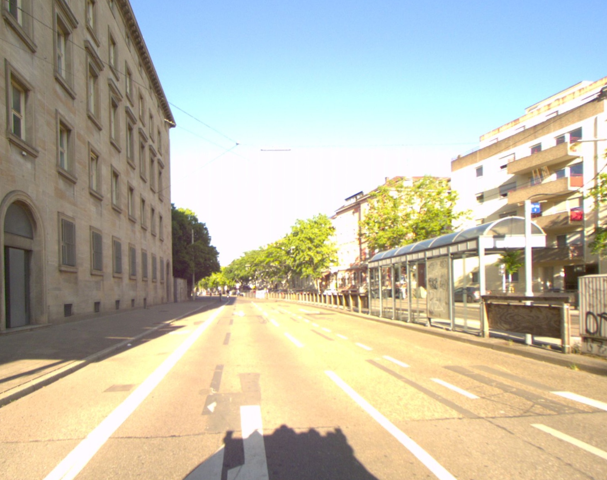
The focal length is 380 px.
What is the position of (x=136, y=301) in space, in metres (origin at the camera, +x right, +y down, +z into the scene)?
(-11.89, 4.21, 24.83)

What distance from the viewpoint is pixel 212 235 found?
2383 inches

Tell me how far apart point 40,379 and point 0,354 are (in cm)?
299

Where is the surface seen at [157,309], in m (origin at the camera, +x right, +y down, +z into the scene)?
(-11.47, 5.26, 27.58)

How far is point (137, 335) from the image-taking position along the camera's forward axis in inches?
502

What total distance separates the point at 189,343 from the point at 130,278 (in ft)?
49.5

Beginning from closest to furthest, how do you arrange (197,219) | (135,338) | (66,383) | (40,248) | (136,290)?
1. (66,383)
2. (135,338)
3. (40,248)
4. (136,290)
5. (197,219)

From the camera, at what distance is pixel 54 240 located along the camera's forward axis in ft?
45.2

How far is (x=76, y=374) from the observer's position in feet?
22.6

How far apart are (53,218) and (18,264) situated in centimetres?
286

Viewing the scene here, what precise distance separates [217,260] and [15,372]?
56.1 meters

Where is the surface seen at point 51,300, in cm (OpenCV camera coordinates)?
(-988, 224, 1314)

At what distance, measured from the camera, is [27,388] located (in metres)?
5.50

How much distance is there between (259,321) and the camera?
18507 millimetres

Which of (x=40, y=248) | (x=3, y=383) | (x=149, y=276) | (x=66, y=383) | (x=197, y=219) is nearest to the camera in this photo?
(x=3, y=383)

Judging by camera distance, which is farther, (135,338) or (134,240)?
(134,240)

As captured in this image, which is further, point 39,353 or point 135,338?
point 135,338

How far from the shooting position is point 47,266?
514 inches

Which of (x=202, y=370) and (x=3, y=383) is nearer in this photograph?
(x=3, y=383)

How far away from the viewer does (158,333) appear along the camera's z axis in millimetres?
14148

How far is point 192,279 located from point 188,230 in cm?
822

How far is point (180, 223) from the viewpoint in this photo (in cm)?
5262

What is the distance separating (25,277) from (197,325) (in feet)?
24.1
